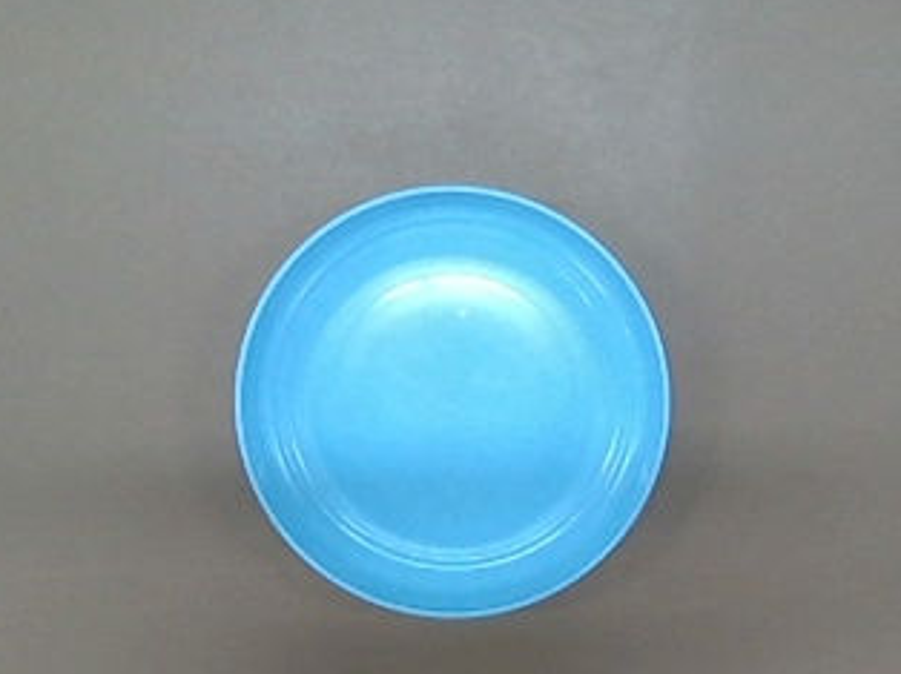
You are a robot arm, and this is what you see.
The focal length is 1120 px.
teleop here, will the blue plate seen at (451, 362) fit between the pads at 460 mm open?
Yes.
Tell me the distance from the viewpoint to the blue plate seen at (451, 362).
52.0 cm.
